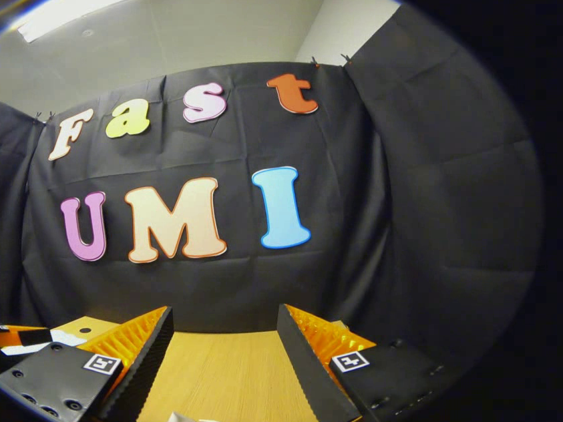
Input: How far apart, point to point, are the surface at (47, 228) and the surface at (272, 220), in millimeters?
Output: 1060 mm
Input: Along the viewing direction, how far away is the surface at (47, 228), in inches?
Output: 21.1 in
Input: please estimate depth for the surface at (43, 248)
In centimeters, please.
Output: 51.7 cm
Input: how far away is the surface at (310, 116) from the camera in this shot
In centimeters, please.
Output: 81.4 cm
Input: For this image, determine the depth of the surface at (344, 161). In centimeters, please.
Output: 77.1 cm
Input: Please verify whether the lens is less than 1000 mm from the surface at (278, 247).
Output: yes
